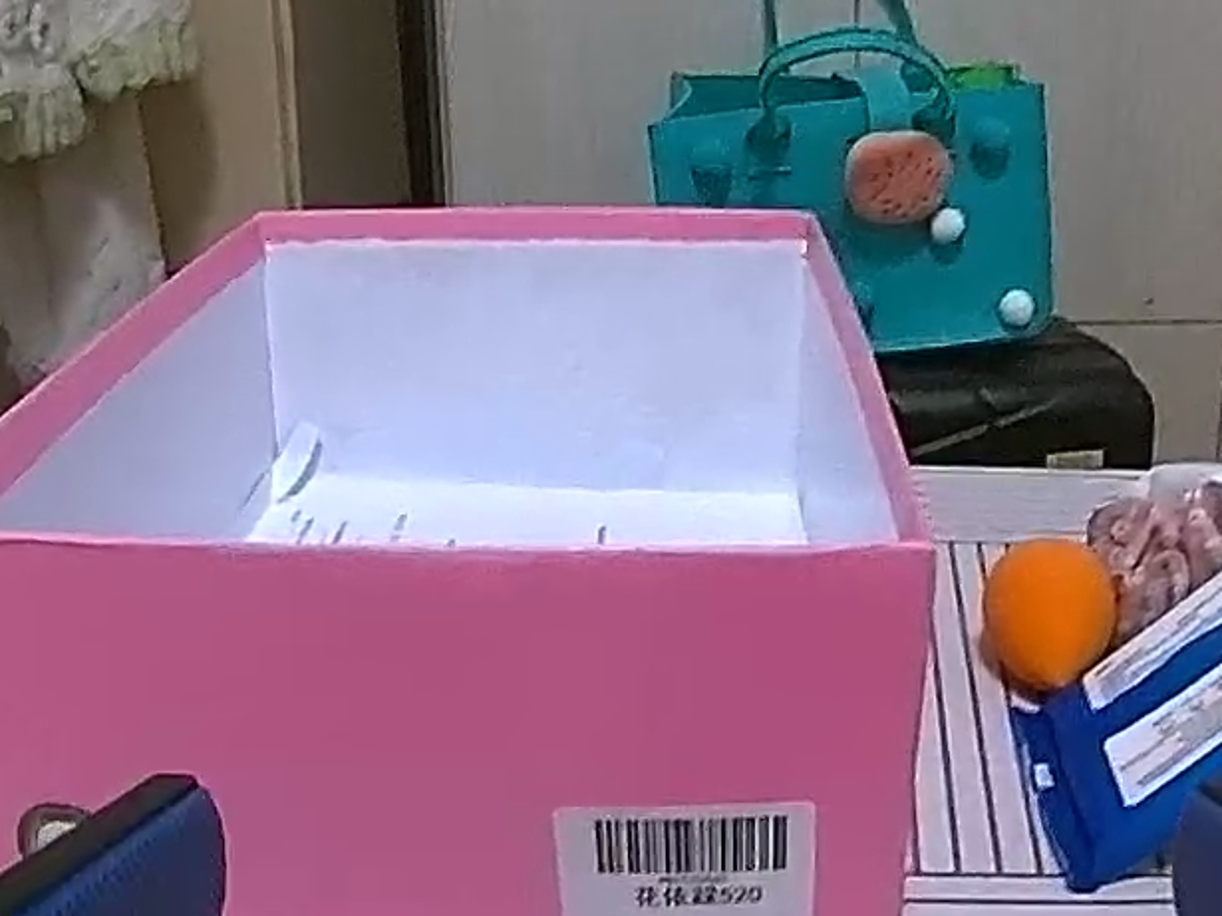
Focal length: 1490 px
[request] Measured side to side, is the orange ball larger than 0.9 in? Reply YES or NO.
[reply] YES.
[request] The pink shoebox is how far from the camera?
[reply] 10.3 in.
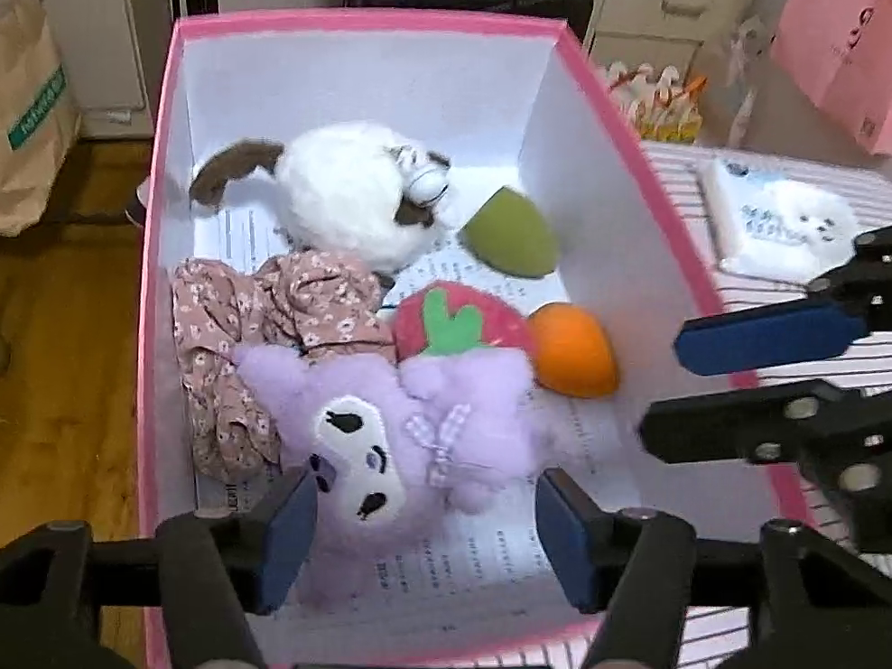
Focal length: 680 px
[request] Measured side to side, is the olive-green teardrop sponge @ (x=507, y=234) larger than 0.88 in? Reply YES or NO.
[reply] YES.
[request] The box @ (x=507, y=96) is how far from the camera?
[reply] 14.6 in.
